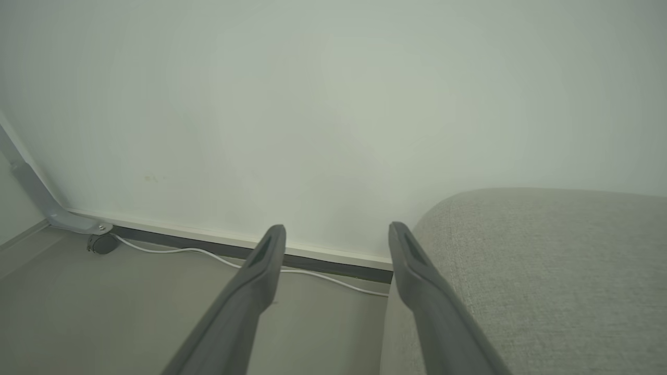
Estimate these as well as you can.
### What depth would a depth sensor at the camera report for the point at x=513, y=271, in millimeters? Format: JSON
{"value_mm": 173}

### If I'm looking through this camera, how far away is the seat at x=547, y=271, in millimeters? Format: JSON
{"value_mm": 165}

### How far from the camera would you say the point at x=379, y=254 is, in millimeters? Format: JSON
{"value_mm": 583}

